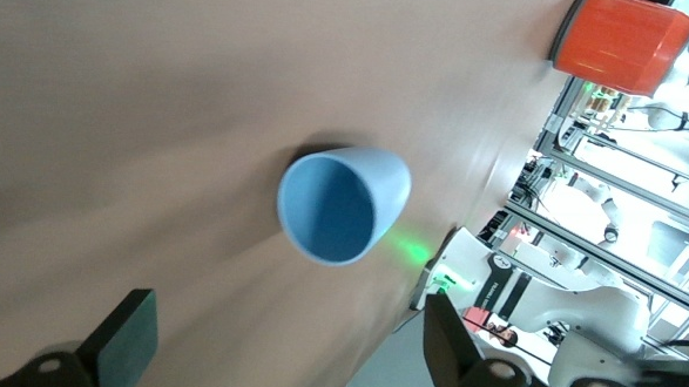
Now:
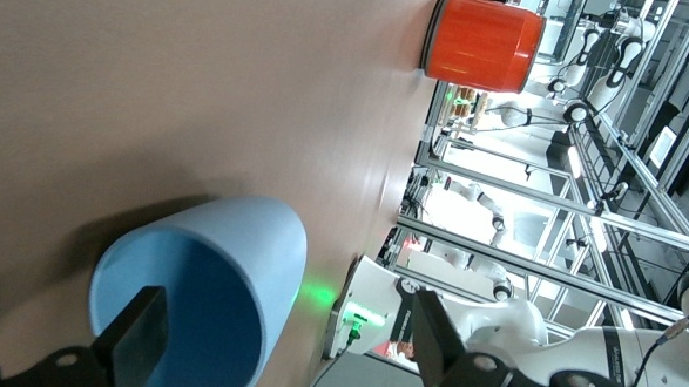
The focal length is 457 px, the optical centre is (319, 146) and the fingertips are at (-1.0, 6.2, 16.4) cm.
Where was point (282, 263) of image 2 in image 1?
[386, 201]
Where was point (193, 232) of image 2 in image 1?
[343, 161]
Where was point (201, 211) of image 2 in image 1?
[346, 151]
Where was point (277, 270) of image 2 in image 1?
[382, 203]
